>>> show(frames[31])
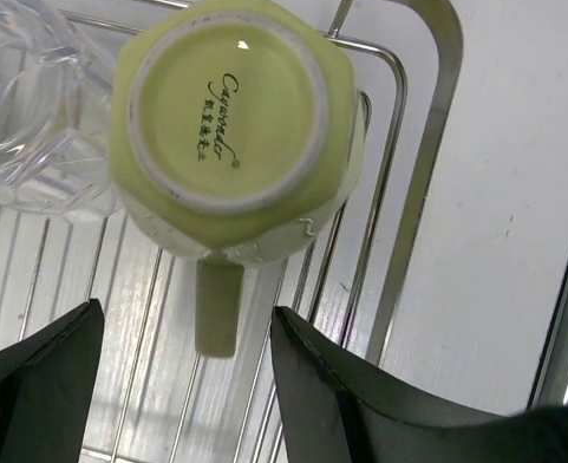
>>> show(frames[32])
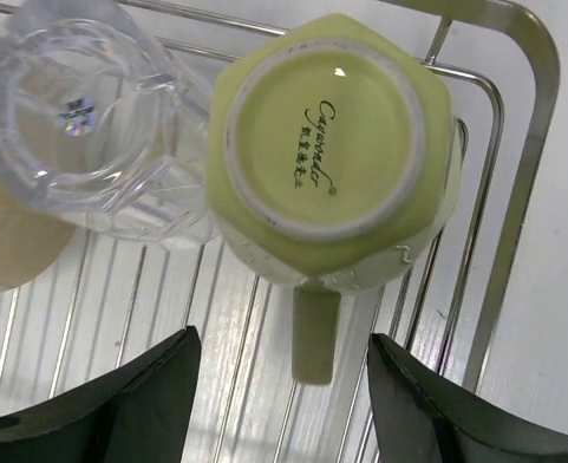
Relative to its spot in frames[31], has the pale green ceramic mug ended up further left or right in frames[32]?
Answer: right
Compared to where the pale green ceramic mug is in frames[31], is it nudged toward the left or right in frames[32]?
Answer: right
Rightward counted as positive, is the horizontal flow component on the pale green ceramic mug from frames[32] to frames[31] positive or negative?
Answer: negative
